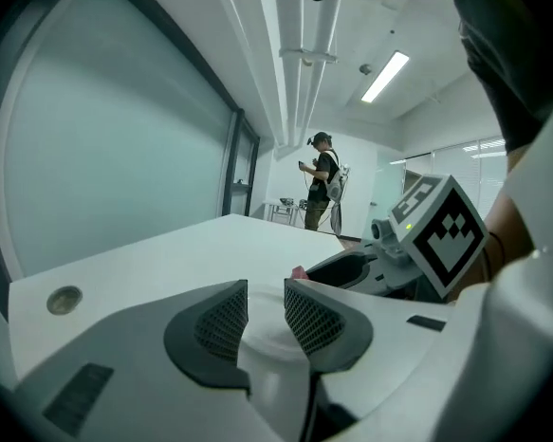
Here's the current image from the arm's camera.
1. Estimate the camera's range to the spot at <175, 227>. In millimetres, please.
913 mm
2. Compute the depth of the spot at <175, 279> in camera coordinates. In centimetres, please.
22.6 cm
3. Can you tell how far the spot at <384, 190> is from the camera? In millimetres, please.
3153 mm
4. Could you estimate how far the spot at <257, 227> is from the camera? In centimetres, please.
68.2 cm
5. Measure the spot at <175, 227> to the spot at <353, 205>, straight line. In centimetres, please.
359.7 cm
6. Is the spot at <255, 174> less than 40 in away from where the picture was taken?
no
